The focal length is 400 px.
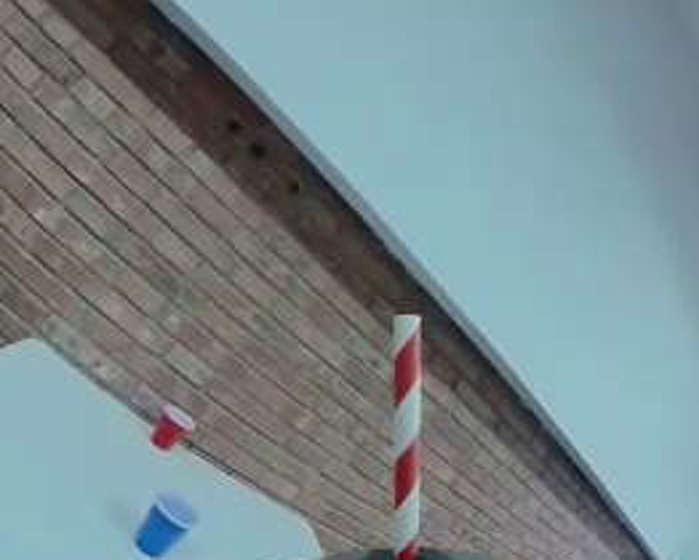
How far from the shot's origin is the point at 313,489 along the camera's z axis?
1.05 metres

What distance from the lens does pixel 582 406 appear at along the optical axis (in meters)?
1.22

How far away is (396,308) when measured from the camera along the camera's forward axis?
1125 millimetres

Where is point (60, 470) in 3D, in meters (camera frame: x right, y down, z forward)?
(-0.450, 0.267, 0.511)

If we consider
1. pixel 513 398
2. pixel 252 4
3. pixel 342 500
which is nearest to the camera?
pixel 252 4

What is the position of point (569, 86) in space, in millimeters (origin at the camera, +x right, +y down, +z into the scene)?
(673, -644, 1141)

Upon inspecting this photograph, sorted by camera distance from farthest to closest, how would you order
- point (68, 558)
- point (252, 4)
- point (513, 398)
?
point (513, 398) > point (252, 4) > point (68, 558)

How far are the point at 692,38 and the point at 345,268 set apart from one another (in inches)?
76.71

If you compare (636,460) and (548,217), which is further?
(636,460)

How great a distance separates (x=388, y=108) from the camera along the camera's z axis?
0.94 meters

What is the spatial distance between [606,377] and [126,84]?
5.612 feet

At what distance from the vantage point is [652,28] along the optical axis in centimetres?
128.9

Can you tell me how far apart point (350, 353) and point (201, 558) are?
63.9cm

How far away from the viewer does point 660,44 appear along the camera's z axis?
131.1cm

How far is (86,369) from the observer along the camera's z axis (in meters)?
0.86

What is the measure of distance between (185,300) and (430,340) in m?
0.68

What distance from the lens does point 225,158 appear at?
3.164ft

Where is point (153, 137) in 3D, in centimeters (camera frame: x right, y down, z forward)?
(-45.4, -33.8, 90.8)

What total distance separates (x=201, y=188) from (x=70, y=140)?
1.060ft

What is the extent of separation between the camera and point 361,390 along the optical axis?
1.10 meters

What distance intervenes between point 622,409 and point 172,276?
5.338 feet

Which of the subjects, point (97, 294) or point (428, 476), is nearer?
point (97, 294)
